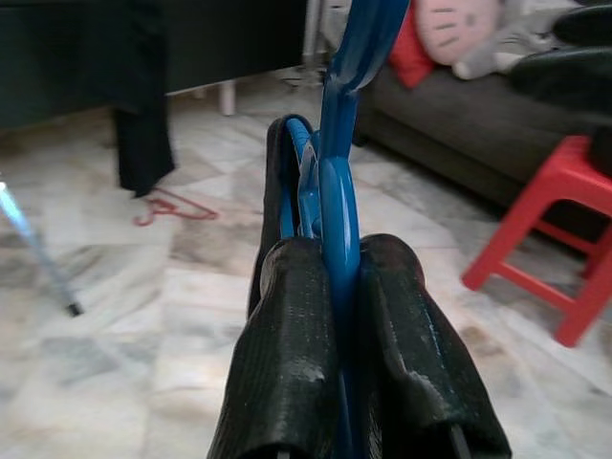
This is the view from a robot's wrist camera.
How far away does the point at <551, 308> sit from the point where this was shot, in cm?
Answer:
111.0 cm or so.
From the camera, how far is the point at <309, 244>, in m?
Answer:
Maybe 0.086 m.
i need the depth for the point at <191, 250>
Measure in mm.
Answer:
Approximately 1058 mm.
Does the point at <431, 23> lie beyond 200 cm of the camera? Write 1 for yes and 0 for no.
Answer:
0
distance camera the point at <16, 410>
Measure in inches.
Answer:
I'd say 29.0 in.
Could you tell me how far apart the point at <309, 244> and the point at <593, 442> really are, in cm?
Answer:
The distance is about 105.2 cm.
